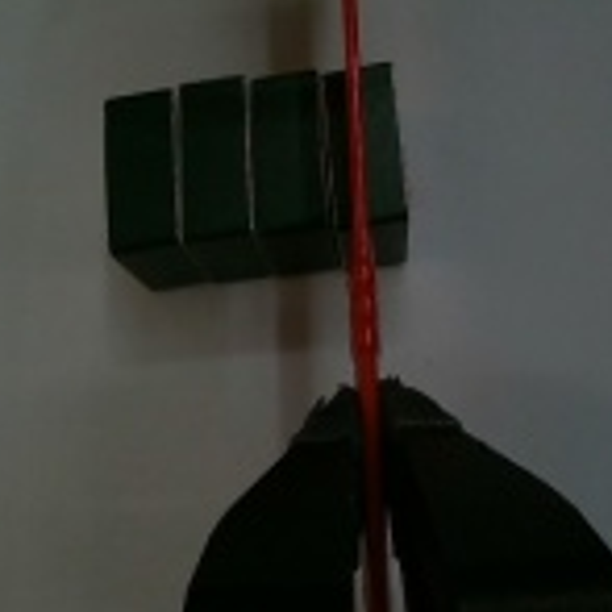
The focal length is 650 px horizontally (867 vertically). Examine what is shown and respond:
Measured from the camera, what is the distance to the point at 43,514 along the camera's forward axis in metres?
0.216

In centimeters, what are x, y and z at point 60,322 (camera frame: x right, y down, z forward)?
(-8.4, 0.4, 22.7)

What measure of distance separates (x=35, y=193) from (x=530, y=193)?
0.565ft

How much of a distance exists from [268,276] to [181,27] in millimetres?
79

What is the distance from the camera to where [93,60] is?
0.242m

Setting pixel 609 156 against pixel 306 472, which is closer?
pixel 306 472

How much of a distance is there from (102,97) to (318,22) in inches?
3.17

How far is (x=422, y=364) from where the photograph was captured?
0.209 m

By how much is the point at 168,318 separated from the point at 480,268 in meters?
0.105

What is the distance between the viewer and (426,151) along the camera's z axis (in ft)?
0.722

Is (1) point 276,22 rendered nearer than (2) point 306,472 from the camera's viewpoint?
No

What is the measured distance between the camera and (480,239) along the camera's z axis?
21.3 cm

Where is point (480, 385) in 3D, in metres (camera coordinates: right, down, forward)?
(0.056, 0.019, 0.205)

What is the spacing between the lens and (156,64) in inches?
9.41

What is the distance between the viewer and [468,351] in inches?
8.17

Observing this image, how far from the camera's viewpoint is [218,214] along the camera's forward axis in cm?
18.7

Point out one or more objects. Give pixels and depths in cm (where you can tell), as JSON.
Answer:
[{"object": "sushi roll", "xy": [235, 172], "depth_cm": 18.9}, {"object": "knife", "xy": [355, 131]}]

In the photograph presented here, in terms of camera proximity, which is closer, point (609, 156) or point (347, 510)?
point (347, 510)
